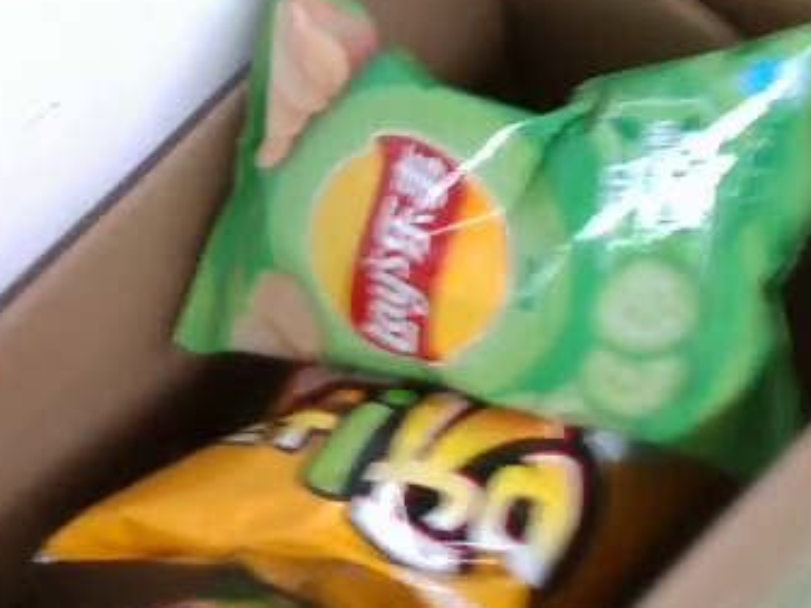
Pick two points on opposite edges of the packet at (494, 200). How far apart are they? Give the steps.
Actual size ~ 17.1 cm
Edges: (237, 161), (799, 247)
Size in pixels = sqrt((799 - 237)**2 + (247 - 161)**2) = 569 px
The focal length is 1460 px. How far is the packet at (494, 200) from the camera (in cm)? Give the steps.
Distance from the camera = focal length * actual size / size in pixels = 1460 * 17.1 / 569 = 43.9 cm
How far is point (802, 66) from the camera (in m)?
0.39
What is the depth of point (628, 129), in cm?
39.4
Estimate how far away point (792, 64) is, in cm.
39.0
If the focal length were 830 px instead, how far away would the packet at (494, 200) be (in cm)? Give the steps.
Distance from the camera = focal length * actual size / size in pixels = 830 * 17.1 / 569 = 24.9 cm
